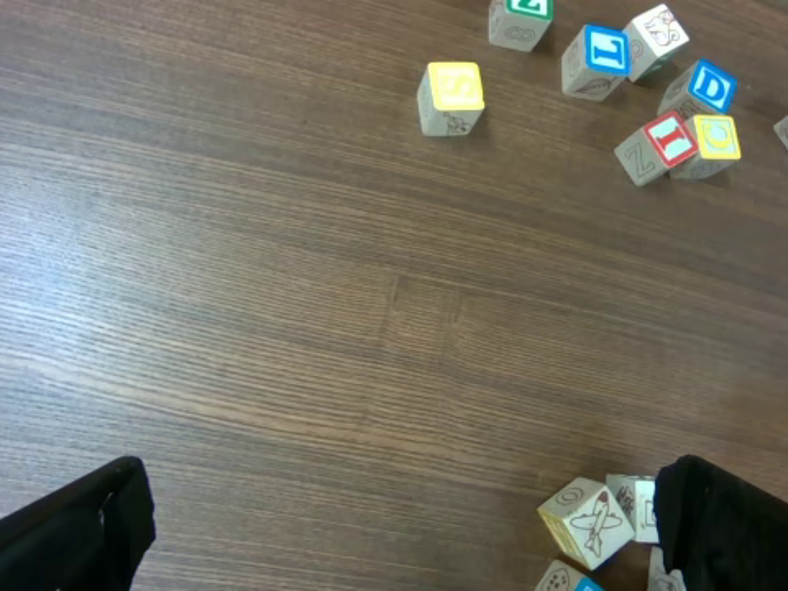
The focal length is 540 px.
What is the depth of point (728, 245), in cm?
35.0
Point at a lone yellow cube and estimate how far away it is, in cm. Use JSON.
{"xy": [452, 96], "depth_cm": 29.7}
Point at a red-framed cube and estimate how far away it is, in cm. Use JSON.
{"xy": [668, 140], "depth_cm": 32.1}
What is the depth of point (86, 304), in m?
0.264
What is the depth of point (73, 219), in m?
0.271
